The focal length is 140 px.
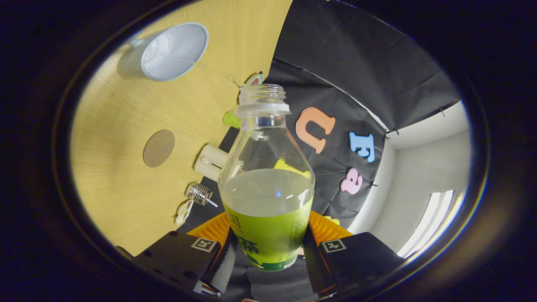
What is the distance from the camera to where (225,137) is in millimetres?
802

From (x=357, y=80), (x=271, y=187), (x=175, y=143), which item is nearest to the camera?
(x=271, y=187)

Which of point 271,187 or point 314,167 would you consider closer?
point 271,187

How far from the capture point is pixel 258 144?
0.081 metres

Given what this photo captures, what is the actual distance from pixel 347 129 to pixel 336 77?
0.505 metres

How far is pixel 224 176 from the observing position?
0.272 feet

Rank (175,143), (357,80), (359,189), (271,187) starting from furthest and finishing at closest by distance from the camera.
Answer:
(359,189) > (357,80) > (175,143) > (271,187)

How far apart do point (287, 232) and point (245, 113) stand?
0.096 m

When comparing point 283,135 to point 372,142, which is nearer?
point 283,135

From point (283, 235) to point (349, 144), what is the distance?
3.562 feet

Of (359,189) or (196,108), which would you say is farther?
(359,189)

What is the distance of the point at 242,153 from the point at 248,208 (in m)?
0.038

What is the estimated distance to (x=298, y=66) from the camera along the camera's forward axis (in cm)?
83.9

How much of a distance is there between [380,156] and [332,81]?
946mm

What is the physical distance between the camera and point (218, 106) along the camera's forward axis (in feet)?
1.789

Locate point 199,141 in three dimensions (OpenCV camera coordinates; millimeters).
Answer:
(-339, -70, 567)

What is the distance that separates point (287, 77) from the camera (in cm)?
84.9

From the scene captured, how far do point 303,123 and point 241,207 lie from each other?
34.80 inches

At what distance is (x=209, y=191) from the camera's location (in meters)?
0.744

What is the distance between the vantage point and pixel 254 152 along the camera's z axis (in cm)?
8.0

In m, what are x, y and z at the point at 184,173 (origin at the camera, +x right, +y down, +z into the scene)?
(-0.436, 0.113, 0.564)

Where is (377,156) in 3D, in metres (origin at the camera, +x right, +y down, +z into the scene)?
(1.044, 0.039, 1.033)

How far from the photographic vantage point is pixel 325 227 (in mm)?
90
